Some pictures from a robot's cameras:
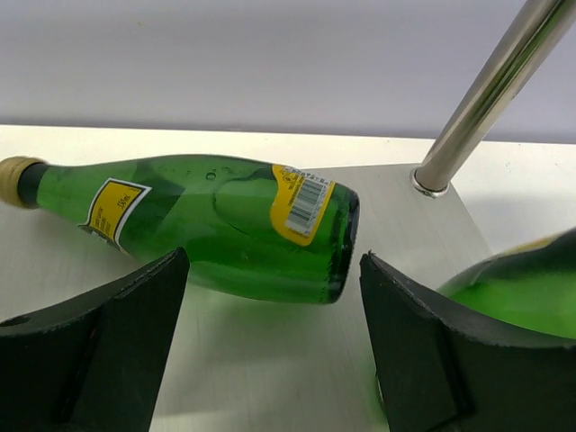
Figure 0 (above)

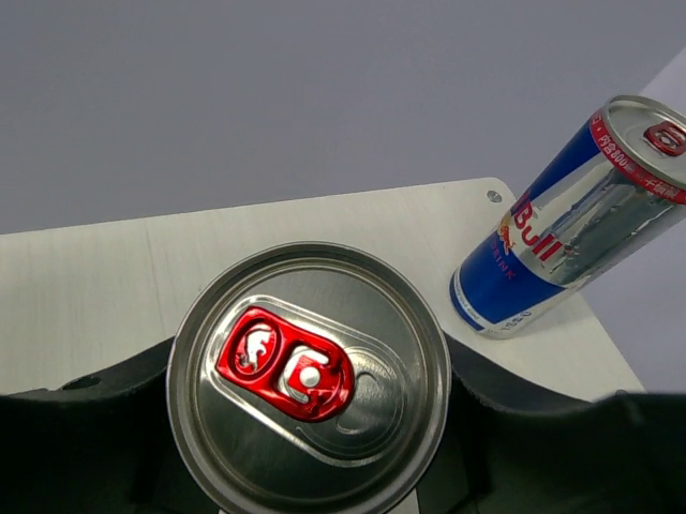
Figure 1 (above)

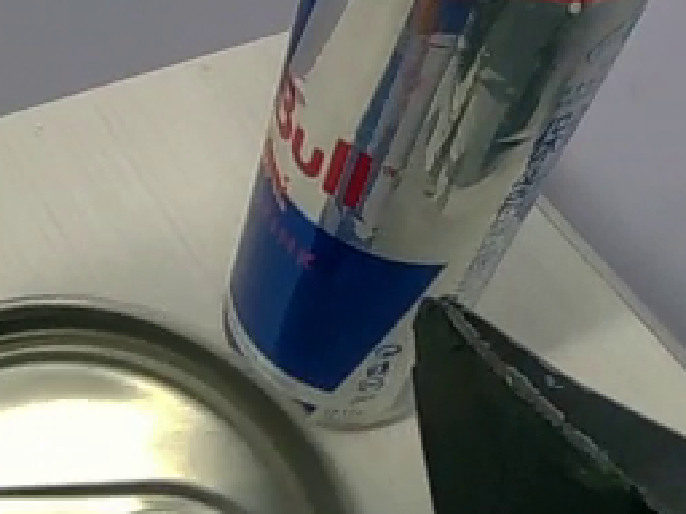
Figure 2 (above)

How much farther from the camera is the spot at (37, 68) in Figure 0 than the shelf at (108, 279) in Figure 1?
2.9 in

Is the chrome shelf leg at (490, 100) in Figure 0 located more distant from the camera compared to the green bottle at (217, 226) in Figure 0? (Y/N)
Y

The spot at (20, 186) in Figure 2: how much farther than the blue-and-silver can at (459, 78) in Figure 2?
3.9 in

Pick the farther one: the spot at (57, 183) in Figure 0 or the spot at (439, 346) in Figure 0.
the spot at (57, 183) in Figure 0

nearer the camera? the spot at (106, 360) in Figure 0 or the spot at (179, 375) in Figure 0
the spot at (106, 360) in Figure 0

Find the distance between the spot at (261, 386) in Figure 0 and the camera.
6.6 in

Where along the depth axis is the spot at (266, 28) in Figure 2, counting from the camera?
21.6 in

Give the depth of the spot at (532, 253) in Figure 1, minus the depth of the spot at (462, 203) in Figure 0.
-2.3 in

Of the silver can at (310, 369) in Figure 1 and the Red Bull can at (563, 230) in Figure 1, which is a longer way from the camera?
the Red Bull can

